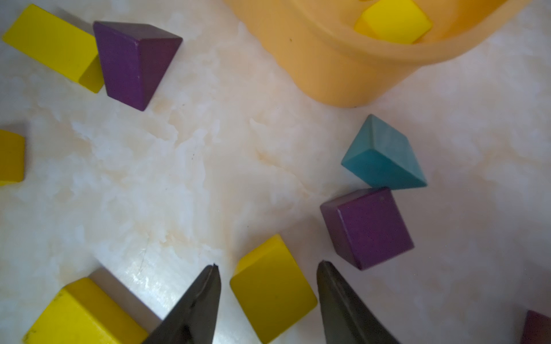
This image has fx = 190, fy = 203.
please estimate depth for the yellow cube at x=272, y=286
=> About 3.5 inches from the camera.
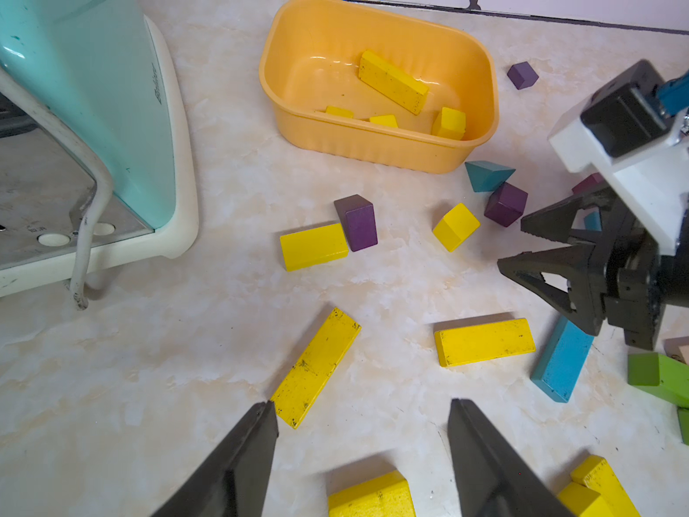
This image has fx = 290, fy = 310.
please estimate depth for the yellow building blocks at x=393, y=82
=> About 13.9 inches from the camera.
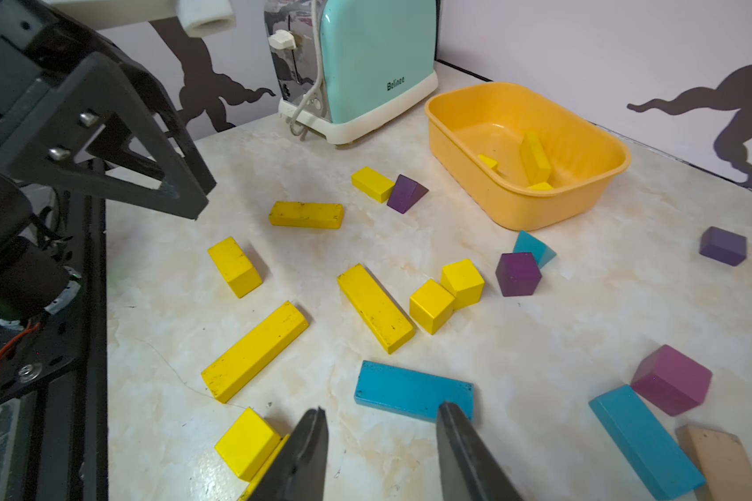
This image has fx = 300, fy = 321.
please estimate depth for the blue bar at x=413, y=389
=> About 9.2 inches from the camera.
